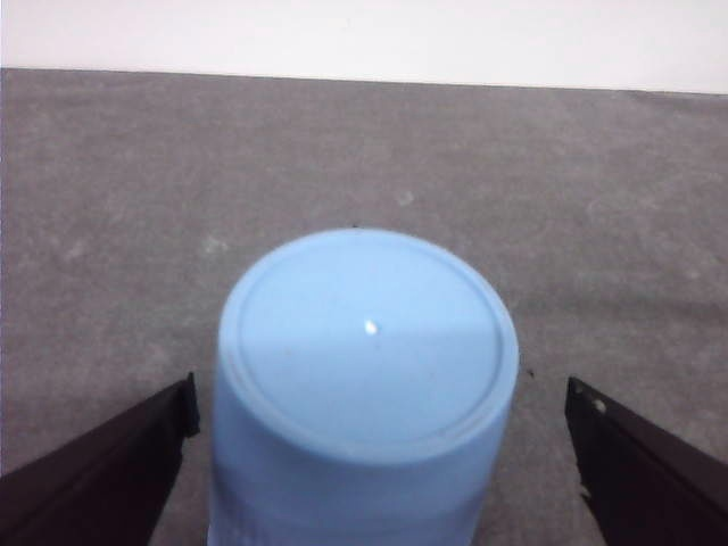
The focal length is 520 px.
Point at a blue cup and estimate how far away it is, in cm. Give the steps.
Location: (367, 349)
Endpoints: (215, 384), (511, 396)
Apparent size = √((511 - 215)² + (396 - 384)²) = 296 px
Physical size ≈ 5.3 cm
Depth = focal length · physical size / apparent size = 520 · 5.3 / 296 = 9.3 cm
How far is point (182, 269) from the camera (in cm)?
25.4
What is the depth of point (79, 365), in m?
0.210
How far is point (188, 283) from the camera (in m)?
0.248
